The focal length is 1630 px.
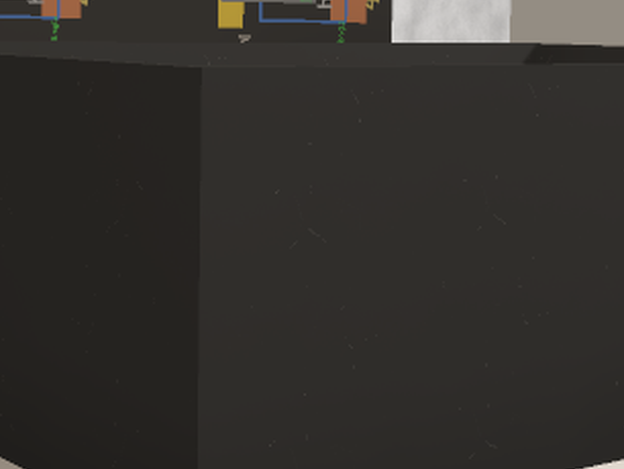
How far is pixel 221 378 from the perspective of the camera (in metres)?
0.402

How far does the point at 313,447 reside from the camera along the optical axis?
16.65 inches

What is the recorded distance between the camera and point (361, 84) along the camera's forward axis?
1.373 feet

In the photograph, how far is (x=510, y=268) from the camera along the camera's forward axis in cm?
46.0

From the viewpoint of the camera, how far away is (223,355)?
1.317 ft

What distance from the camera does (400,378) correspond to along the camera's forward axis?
43.9cm

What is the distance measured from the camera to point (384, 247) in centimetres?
43.0

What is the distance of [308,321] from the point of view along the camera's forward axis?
417 mm

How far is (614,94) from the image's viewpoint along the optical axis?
478 mm
